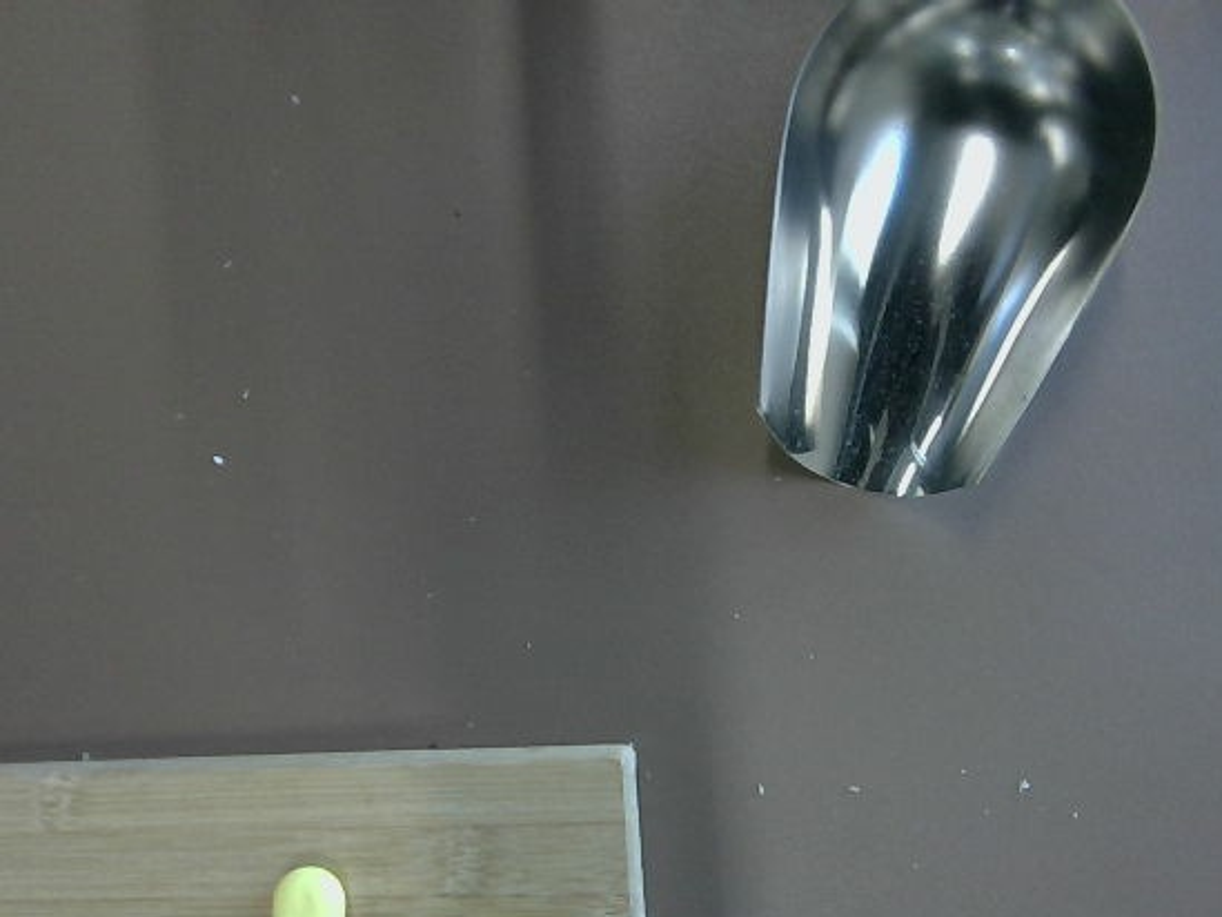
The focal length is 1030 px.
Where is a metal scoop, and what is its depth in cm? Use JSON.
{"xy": [960, 245], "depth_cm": 28.9}
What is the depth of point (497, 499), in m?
0.330
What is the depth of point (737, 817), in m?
0.327
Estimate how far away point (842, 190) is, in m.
0.286
